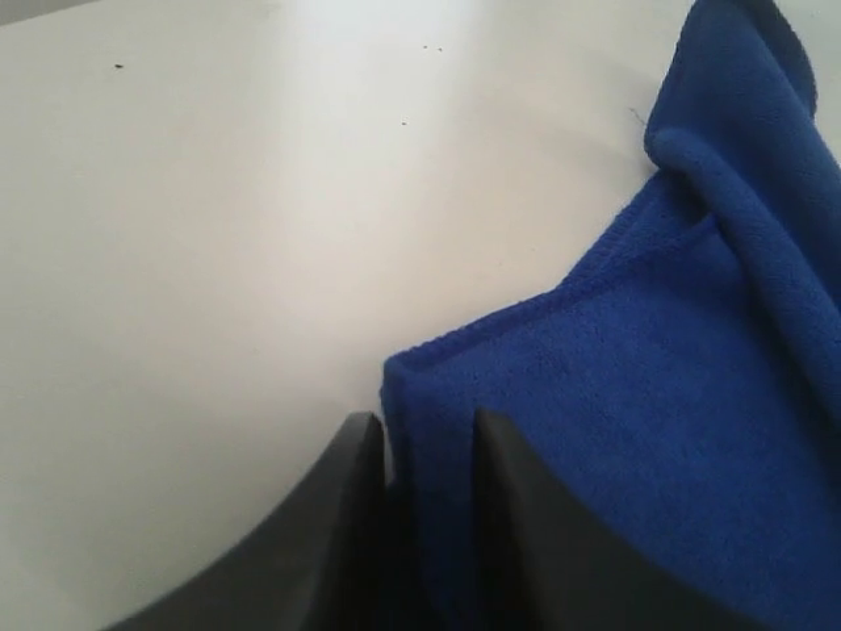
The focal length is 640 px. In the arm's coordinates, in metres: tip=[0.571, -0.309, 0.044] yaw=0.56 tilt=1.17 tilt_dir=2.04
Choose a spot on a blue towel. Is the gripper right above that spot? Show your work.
Blue towel: at (670, 380)
Going straight down, the gripper lands at: (409, 502)
Offset right in the image ≈ 0.066 m
Offset up in the image ≈ 0.037 m
Image right, in the arm's axes = (cos(yaw), sin(yaw)) = (cos(0.56), sin(0.56)) = (0.847, 0.531)
Image up, in the arm's axes = (-sin(yaw), cos(yaw)) = (-0.531, 0.847)
Move = offset right × image right + offset up × image up = 0.066 × (0.847, 0.531) + 0.037 × (-0.531, 0.847) = (0.036, 0.066) m
Goal = tip + move = (0.571, -0.309) + (0.036, 0.066) = (0.607, -0.243) m
Length of the move = √(0.036² + 0.066²) = 0.075 m
Lined up (within 0.02 m)? 0.075 ≥ 0.02, so no
